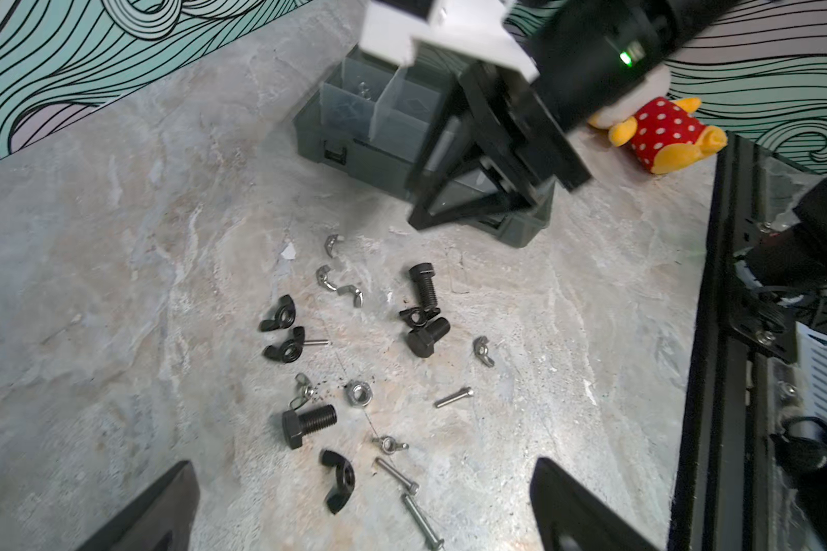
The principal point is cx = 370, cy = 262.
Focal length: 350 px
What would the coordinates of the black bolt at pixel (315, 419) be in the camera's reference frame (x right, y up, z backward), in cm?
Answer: (-3.9, -10.8, -27.1)
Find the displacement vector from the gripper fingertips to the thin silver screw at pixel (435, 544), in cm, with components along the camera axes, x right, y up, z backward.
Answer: (4.9, -13.1, -15.1)
